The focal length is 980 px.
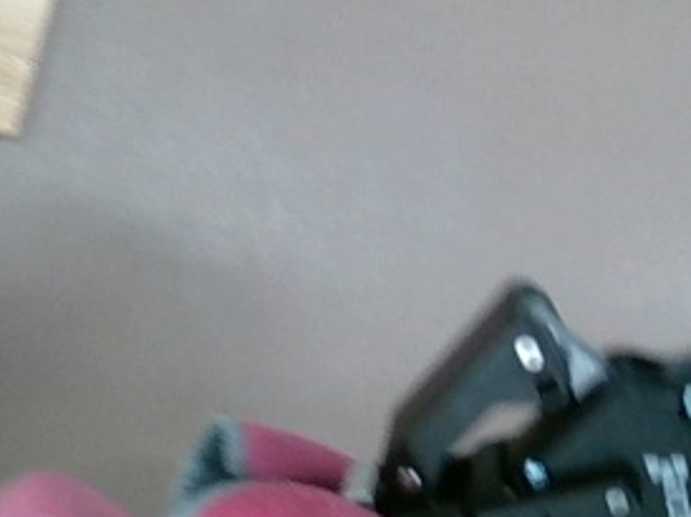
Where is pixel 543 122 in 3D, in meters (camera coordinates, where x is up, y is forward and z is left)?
(0.102, 0.724, -0.149)

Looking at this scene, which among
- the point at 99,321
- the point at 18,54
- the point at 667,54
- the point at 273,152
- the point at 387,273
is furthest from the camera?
the point at 667,54

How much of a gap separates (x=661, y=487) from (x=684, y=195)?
0.64 meters

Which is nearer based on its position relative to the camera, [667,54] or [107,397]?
[107,397]

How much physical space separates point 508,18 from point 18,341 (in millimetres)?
400

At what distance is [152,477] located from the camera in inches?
22.73

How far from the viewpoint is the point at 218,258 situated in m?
0.59

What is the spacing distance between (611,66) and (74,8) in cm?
41.9

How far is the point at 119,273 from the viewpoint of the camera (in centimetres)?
56.2

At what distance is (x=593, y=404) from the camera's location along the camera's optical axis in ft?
0.72

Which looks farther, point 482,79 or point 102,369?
point 482,79

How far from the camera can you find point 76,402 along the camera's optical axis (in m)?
0.55

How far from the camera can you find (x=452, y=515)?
0.23m

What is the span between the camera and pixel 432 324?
0.68 meters

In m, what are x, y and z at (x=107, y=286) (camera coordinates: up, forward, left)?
(-0.015, 0.558, 0.131)

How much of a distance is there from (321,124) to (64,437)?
0.790 feet

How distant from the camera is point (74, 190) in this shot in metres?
0.55

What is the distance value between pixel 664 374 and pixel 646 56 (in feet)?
2.01

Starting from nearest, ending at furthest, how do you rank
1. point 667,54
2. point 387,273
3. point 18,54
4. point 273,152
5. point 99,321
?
point 18,54, point 99,321, point 273,152, point 387,273, point 667,54

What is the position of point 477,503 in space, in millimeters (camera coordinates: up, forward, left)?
(-56, 225, -31)

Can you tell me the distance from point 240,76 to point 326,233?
0.367 ft

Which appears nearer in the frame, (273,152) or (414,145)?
(273,152)

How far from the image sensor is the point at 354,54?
2.081 ft
